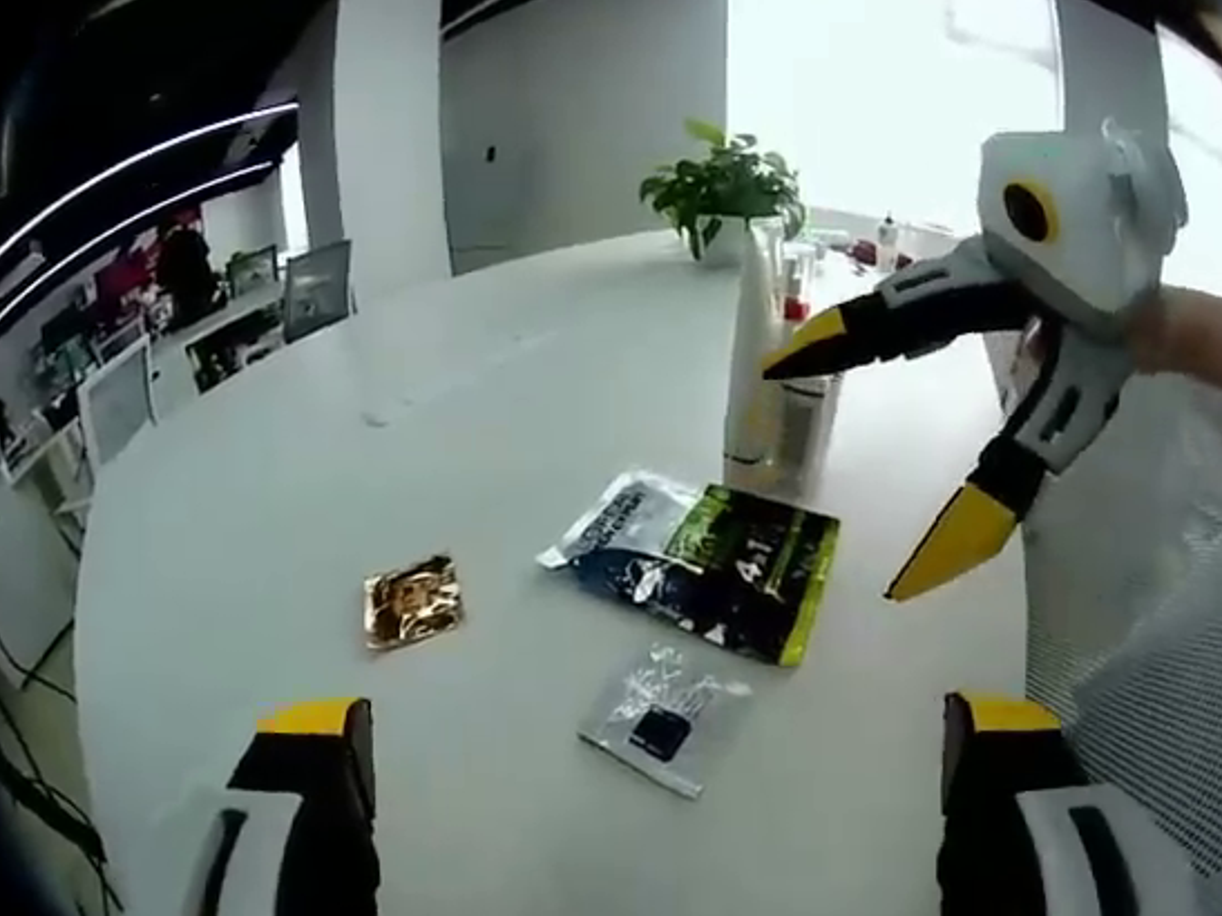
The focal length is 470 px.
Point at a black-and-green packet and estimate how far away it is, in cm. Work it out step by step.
Location: (727, 564)
Edges: (575, 523), (820, 595)
Apparent size = √((820 - 575)² + (595 - 523)²) = 255 px
Physical size ≈ 16.0 cm
Depth = focal length × physical size / apparent size = 470 × 16.0 / 255 = 29.5 cm
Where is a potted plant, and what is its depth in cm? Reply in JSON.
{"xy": [707, 197], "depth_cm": 90.7}
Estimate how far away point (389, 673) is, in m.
0.21
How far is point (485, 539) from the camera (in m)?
0.30
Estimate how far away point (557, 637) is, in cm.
23.7
